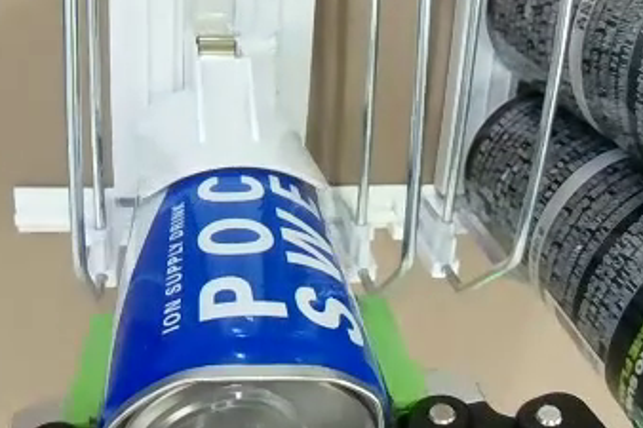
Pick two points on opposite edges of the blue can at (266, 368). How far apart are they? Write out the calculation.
Physical size ≈ 4.4 cm
Endpoints: (114, 351), (381, 381)
Size in the image = √((381 − 114)² + (381 − 351)²) = 269 px
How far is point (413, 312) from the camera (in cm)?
27.1
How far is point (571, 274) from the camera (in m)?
0.160
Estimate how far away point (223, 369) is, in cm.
9.8
